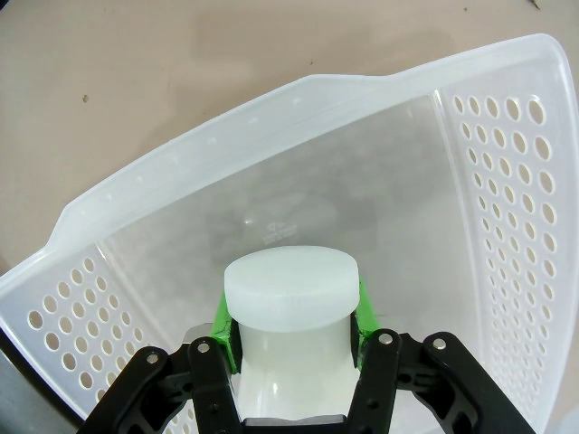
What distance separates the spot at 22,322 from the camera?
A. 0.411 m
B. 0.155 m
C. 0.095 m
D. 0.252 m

C

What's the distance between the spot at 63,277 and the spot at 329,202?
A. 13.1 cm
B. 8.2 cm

A

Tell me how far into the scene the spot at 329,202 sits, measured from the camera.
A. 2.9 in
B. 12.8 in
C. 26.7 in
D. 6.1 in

D

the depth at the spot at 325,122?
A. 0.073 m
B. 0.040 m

A

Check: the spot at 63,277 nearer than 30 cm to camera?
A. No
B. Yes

B

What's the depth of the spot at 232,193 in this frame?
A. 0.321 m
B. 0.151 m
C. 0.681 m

B

